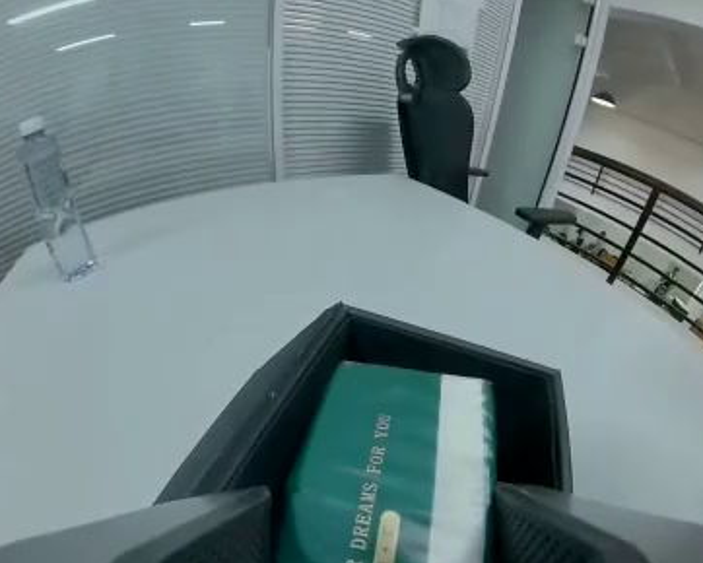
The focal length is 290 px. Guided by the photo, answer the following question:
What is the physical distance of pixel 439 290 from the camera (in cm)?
34.5

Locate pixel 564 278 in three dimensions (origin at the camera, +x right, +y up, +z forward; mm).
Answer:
(337, 19, 405)

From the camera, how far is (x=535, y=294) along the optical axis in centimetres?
35.4

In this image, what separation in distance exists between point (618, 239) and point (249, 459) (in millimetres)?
2877

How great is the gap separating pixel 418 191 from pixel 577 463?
695 mm

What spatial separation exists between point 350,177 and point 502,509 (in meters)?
0.841

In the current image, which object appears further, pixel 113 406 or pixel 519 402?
pixel 113 406

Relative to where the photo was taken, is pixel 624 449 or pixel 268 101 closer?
pixel 624 449

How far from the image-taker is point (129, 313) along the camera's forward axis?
290 millimetres

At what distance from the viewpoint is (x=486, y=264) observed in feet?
1.360

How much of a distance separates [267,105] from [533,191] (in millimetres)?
2029

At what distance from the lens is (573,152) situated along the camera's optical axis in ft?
6.436

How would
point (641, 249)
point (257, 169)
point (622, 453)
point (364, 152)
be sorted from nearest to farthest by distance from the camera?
point (622, 453), point (257, 169), point (364, 152), point (641, 249)

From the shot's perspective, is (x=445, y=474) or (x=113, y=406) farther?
(x=113, y=406)

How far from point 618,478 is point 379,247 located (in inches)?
15.45

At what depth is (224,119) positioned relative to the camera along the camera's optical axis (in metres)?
0.850

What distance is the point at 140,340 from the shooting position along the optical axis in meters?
0.255

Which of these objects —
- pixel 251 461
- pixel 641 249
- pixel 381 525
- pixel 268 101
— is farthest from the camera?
pixel 641 249

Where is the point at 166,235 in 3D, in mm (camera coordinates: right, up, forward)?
(-308, 86, 466)

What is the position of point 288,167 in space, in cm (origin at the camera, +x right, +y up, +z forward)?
(-22.0, 39.9, 103.2)

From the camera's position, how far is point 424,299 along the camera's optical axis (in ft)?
1.069

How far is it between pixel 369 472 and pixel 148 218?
25.69 inches

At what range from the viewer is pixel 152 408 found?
0.627ft
